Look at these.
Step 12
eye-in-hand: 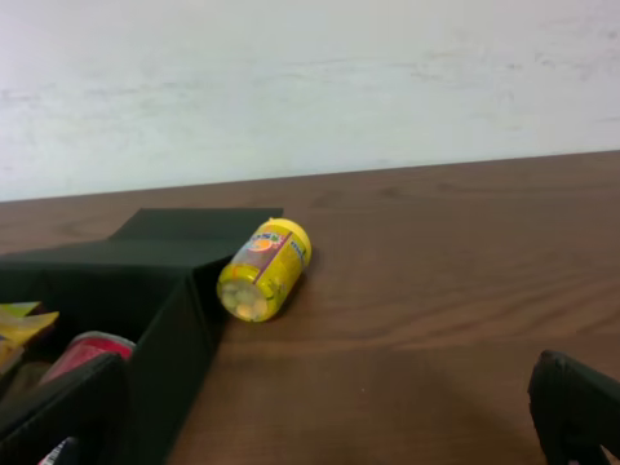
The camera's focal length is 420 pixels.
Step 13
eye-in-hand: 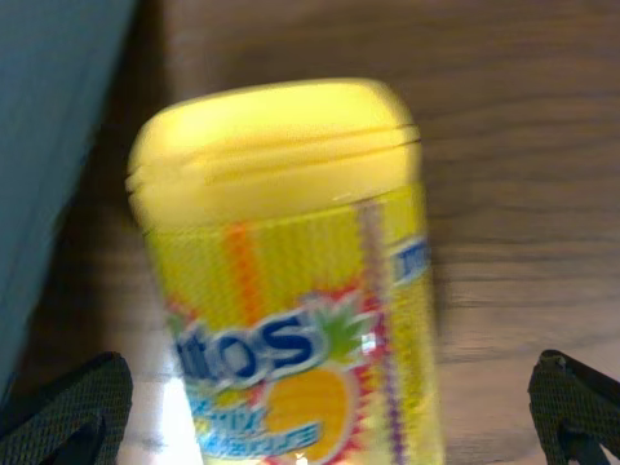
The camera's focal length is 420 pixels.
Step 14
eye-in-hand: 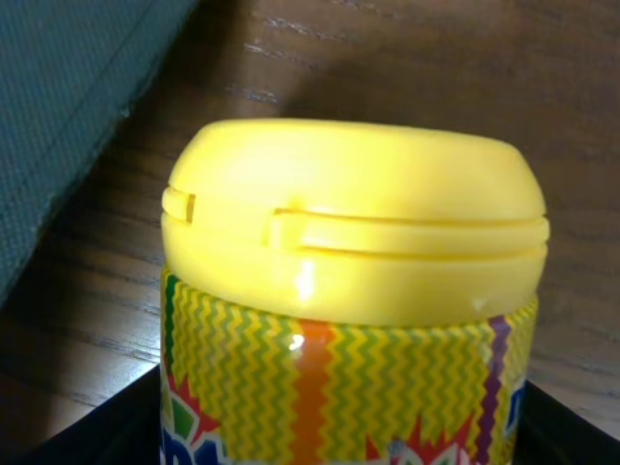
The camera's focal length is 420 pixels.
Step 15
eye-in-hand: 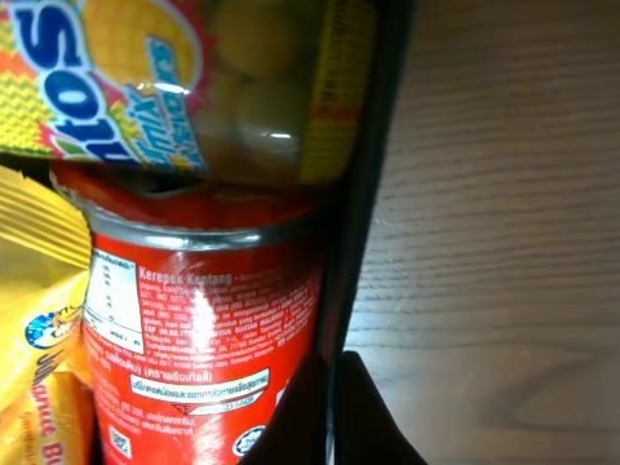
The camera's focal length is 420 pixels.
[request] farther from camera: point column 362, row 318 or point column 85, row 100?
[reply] point column 362, row 318
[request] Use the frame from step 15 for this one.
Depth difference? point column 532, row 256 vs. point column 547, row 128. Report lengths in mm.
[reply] 22 mm
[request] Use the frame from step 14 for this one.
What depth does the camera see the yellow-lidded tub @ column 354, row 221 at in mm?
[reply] 55 mm
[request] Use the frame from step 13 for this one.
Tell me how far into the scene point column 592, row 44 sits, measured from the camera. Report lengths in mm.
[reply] 115 mm
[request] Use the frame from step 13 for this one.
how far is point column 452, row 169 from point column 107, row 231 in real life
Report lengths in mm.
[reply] 106 mm
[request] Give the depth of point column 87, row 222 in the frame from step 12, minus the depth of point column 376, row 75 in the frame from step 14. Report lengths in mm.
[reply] 475 mm
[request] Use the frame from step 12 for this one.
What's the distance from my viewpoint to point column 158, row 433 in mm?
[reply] 247 mm
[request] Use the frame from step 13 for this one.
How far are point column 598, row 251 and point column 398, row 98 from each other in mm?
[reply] 78 mm
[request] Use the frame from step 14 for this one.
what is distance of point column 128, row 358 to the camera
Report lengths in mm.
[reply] 110 mm
